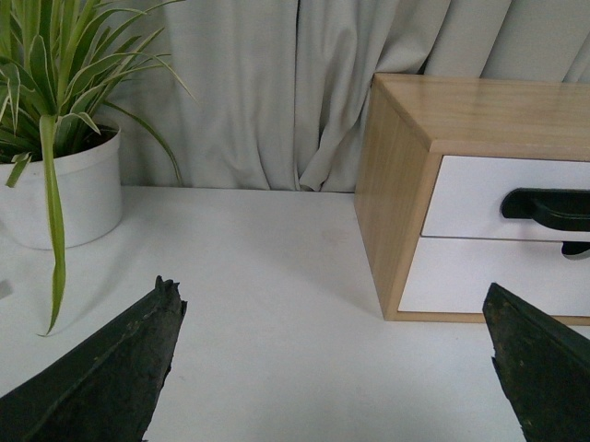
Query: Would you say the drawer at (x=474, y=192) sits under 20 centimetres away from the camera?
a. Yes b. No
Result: b.
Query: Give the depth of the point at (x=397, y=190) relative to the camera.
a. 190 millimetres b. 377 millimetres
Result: b.
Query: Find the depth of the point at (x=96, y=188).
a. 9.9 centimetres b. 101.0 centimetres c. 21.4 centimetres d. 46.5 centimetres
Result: d.
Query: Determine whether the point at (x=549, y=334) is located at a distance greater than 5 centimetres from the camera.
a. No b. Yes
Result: b.
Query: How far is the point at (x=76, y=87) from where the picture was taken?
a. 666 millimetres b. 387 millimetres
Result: b.
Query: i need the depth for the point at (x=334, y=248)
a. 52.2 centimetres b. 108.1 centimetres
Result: a.
